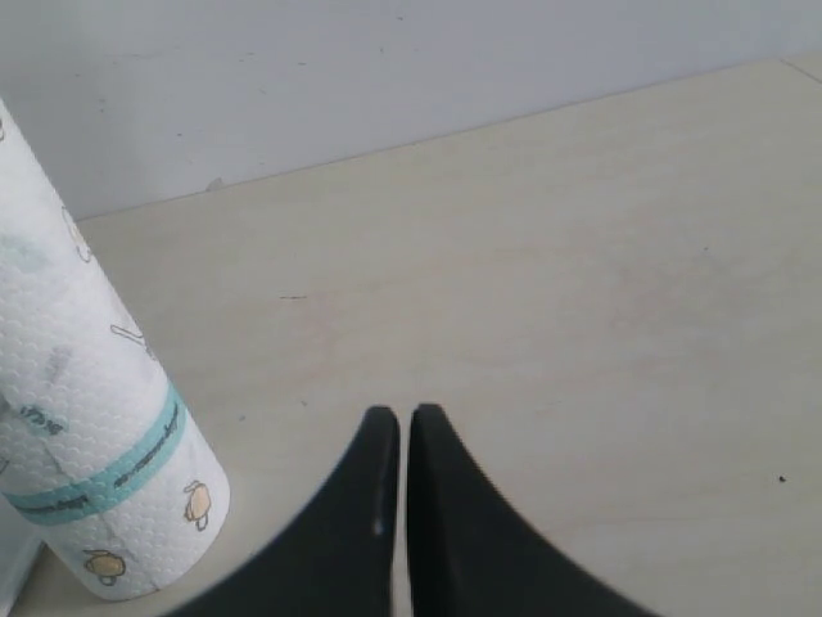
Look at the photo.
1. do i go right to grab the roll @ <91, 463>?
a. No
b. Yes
a.
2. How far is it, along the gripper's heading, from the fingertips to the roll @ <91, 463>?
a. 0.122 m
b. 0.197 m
a.
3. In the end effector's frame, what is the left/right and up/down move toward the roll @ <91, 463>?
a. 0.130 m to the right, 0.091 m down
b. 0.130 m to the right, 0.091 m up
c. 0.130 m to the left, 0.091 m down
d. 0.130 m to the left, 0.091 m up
c.
